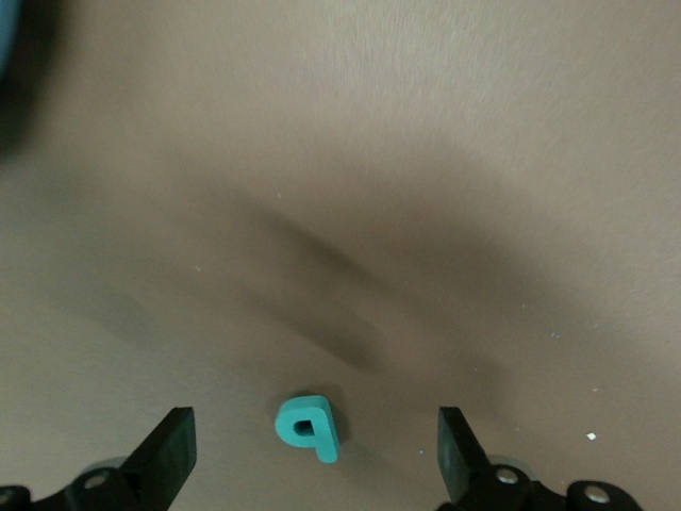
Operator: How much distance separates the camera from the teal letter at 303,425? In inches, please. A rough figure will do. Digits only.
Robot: 8
